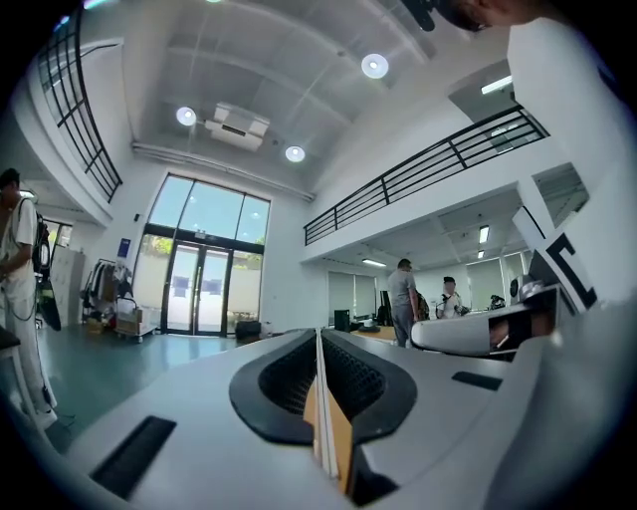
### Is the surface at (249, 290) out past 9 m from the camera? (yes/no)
No.

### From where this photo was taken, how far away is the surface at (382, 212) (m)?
Depth: 2.294 m.

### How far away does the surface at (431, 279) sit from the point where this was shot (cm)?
Around 493.0 cm.

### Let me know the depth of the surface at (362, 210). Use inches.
Somewhere near 112.3 in.

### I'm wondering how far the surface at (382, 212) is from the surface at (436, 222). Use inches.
About 40.4 in.

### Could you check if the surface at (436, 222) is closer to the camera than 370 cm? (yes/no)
Yes.

